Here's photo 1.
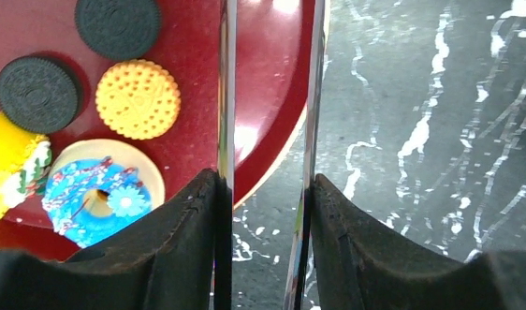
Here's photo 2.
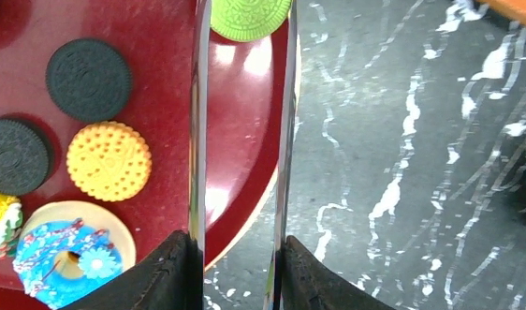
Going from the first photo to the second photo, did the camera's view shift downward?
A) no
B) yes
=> A
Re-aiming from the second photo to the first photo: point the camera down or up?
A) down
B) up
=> A
